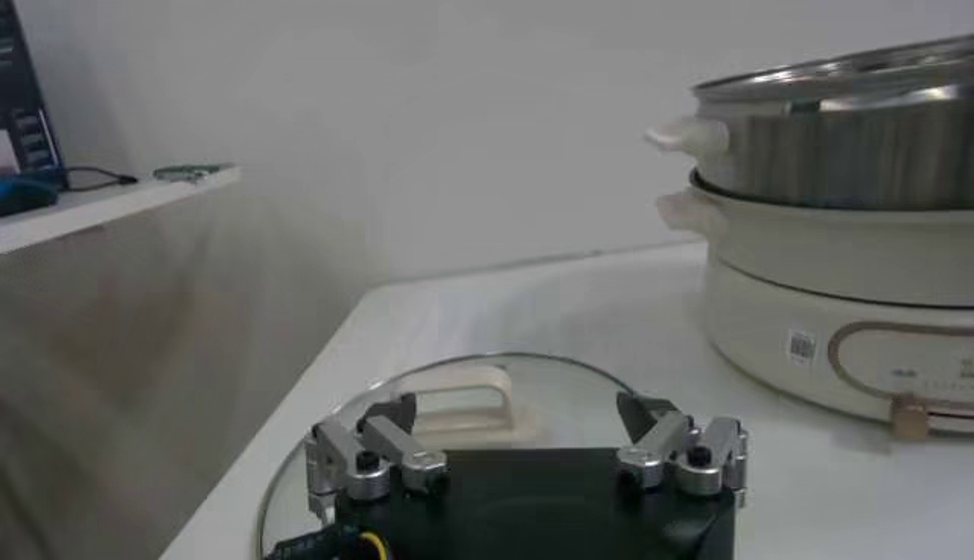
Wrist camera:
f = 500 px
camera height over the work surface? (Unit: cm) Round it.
25
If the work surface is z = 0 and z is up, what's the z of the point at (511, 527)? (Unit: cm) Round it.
15
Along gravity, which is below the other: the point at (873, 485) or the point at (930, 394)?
point at (873, 485)
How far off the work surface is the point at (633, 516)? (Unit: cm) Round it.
15
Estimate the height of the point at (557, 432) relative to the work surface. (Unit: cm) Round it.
0
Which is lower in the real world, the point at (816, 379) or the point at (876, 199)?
point at (816, 379)
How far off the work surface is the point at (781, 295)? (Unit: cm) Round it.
8
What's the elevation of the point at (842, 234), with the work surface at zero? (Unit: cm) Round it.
13
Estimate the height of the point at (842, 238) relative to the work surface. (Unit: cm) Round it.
13
